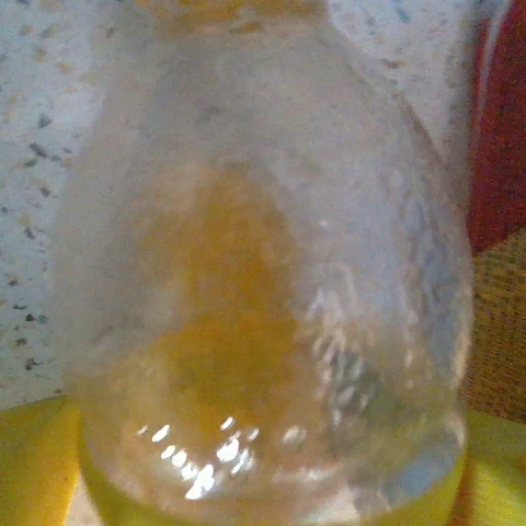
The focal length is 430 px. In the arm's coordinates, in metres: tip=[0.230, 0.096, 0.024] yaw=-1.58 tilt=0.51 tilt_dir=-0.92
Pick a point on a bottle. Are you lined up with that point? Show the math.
Bottle: at (238, 413)
Spot straight below the gripper: (242, 419)
Gap right in the image ~ -0.011 m
Gap up in the image ~ 0.016 m
Image right, in the arm's axes = (cos(yaw), sin(yaw)) = (cos(-1.58), sin(-1.58)) = (-0.009, -1.000)
Image up, in the arm's axes = (-sin(yaw), cos(yaw)) = (1.000, -0.009)
Move = gap right * image right + gap up * image up = -0.011 * (-0.009, -1.000) + 0.016 * (1.000, -0.009) = (0.016, 0.011) m
Goal = tip + move = (0.230, 0.096) + (0.016, 0.011) = (0.246, 0.107) m
Length of the move = sqrt(0.016**2 + 0.011**2) = 0.019 m
Lined up (within 0.02 m)? 0.019 < 0.02, so yes
